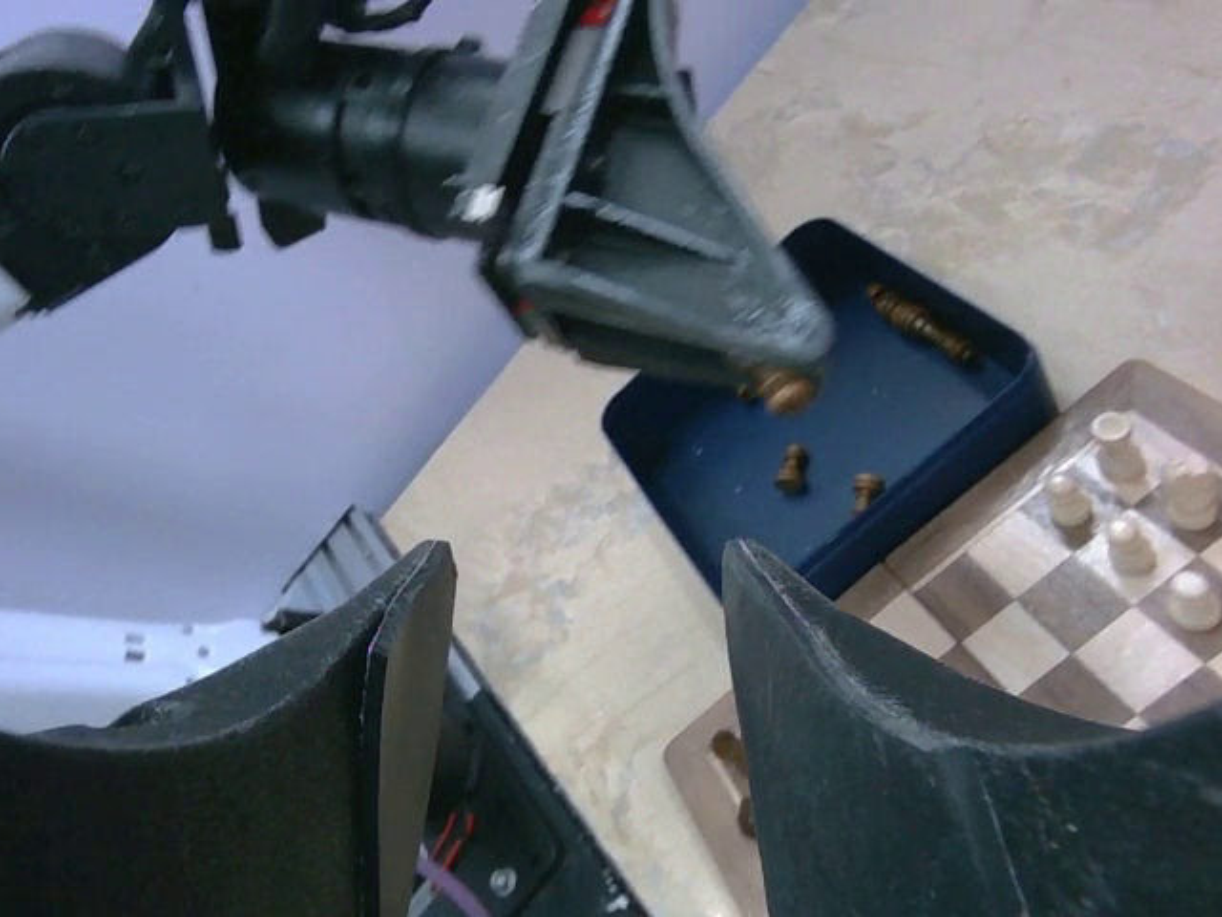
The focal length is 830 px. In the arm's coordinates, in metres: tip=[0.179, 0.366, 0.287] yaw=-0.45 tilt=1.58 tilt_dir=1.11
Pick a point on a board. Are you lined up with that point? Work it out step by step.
Board: pixel (999, 591)
Spot straight below the gripper: (1004, 871)
Error right in the image ≈ 0.036 m
Error up in the image ≈ 0.100 m
Image right, in the arm's axes = (cos(yaw), sin(yaw)) = (cos(-0.45), sin(-0.45)) = (0.900, -0.435)
Image up, in the arm's axes = (-sin(yaw), cos(yaw)) = (0.435, 0.900)
Move = error right × image right + error up × image up = 0.036 × (0.900, -0.435) + 0.100 × (0.435, 0.900) = (0.076, 0.074) m
Target = tip + move = (0.179, 0.366) + (0.076, 0.074) = (0.255, 0.440) m
Length of the move = √(0.076² + 0.074²) = 0.106 m
Lined up (within 0.02 m)? 0.106 ≥ 0.02, so no
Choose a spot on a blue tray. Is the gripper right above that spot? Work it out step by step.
Blue tray: pixel (921, 421)
Spot straight below the gripper: (1004, 871)
Error right in the image ≈ 0.026 m, ignoring height (the point only appears left of the landing spot because of the viewpoint)
Error up in the image ≈ 0.217 m
Image right, in the arm's axes = (cos(yaw), sin(yaw)) = (cos(-0.45), sin(-0.45)) = (0.900, -0.435)
Image up, in the arm's axes = (-sin(yaw), cos(yaw)) = (0.435, 0.900)
Move = error right × image right + error up × image up = 0.026 × (0.900, -0.435) + 0.217 × (0.435, 0.900) = (0.118, 0.184) m
Target = tip + move = (0.179, 0.366) + (0.118, 0.184) = (0.297, 0.550) m
Length of the move = √(0.118² + 0.184²) = 0.219 m
Lined up (within 0.02 m)? 0.219 ≥ 0.02, so no
